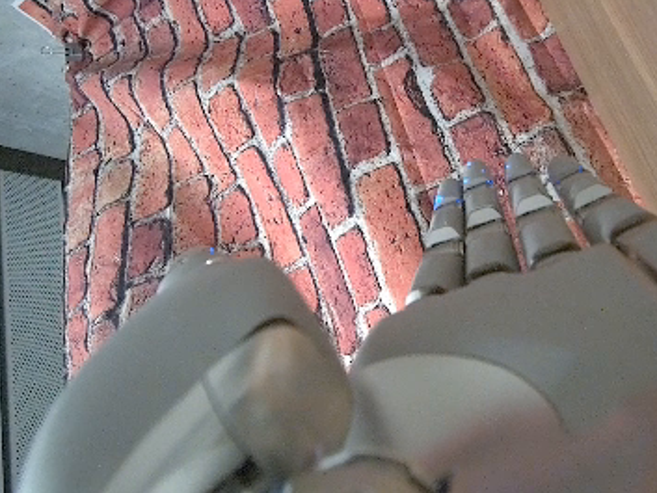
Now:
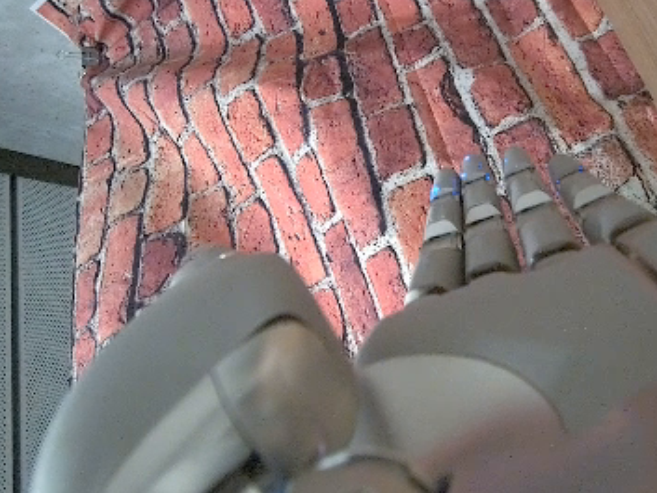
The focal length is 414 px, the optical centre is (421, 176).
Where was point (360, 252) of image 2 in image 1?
[331, 232]
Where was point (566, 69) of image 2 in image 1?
[516, 68]
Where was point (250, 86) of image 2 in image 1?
[230, 82]
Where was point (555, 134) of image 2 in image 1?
[503, 126]
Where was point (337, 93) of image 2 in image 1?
[311, 89]
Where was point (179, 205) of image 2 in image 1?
[164, 193]
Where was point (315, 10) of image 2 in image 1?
[291, 10]
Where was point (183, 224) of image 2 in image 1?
[168, 210]
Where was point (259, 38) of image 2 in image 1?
[238, 35]
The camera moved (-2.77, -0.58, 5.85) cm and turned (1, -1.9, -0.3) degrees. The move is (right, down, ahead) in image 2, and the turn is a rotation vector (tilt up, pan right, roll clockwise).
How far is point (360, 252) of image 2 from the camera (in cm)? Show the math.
Same point in image 1: (331, 232)
Lens distortion: small, but non-square pixels can throw off triangulation
Depth ≈ 48.1 cm
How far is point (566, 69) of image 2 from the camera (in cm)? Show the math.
Same point in image 1: (516, 68)
Lens distortion: small, but non-square pixels can throw off triangulation
Depth ≈ 50.0 cm
